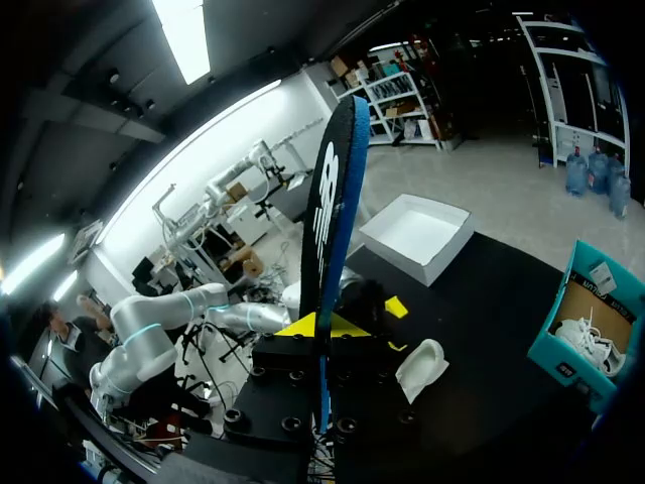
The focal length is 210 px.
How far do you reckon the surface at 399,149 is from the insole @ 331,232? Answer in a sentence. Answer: The distance separating the surface at 399,149 and the insole @ 331,232 is roughly 4.3 meters.
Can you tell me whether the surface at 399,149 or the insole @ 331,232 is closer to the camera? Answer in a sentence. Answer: Measured from the camera, the closer of the surface at 399,149 and the insole @ 331,232 is the insole @ 331,232.
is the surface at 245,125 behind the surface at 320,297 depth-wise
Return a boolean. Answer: True
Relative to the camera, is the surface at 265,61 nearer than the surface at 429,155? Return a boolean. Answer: False
